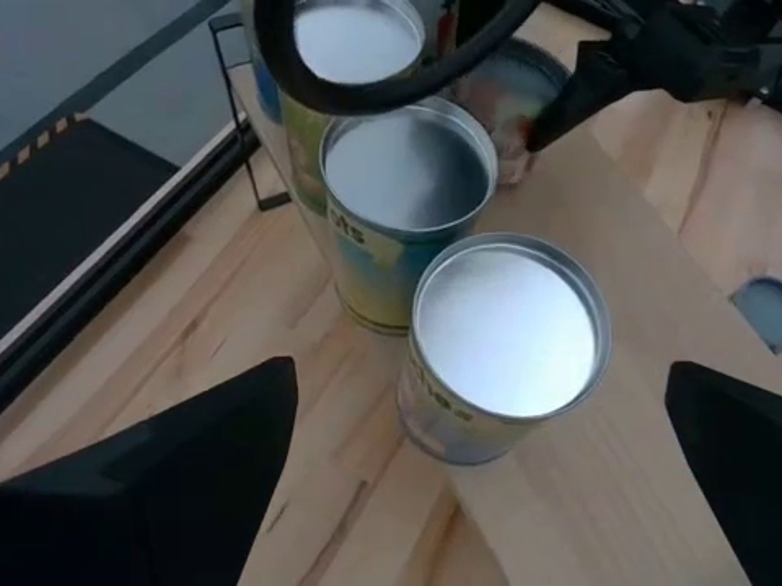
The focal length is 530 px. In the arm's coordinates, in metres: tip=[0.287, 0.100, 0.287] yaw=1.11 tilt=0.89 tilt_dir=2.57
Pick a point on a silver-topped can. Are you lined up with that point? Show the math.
Silver-topped can: pixel (514, 83)
Going straight down, the gripper lands at: (404, 543)
Offset right in the picture ~ 0.035 m
Offset up in the picture ~ 0.199 m
Picture right, in the arm's axes = (cos(yaw), sin(yaw)) = (cos(1.11), sin(1.11)) = (0.445, 0.896)
Picture up, in the arm's axes = (-sin(yaw), cos(yaw)) = (-0.896, 0.445)
Move = offset right * picture right + offset up * picture up = 0.035 * (0.445, 0.896) + 0.199 * (-0.896, 0.445) = (-0.163, 0.120) m
Target = tip + move = (0.287, 0.100) + (-0.163, 0.120) = (0.124, 0.220) m
Length of the move = sqrt((-0.163)**2 + 0.120**2) = 0.202 m
Lined up (within 0.02 m)? 0.202 >= 0.02, so no
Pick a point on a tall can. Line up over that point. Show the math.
Tall can: pixel (357, 34)
Going straight down, the gripper lands at: (404, 543)
Offset right in the picture ~ -0.044 m
Offset up in the picture ~ 0.175 m
Picture right, in the arm's axes = (cos(yaw), sin(yaw)) = (cos(1.11), sin(1.11)) = (0.445, 0.896)
Picture up, in the arm's axes = (-sin(yaw), cos(yaw)) = (-0.896, 0.445)
Move = offset right * picture right + offset up * picture up = -0.044 * (0.445, 0.896) + 0.175 * (-0.896, 0.445) = (-0.176, 0.038) m
Target = tip + move = (0.287, 0.100) + (-0.176, 0.038) = (0.111, 0.138) m
Length of the move = sqrt((-0.176)**2 + 0.038**2) = 0.180 m
Lined up to begin with (within 0.02 m)? 0.180 >= 0.02, so no
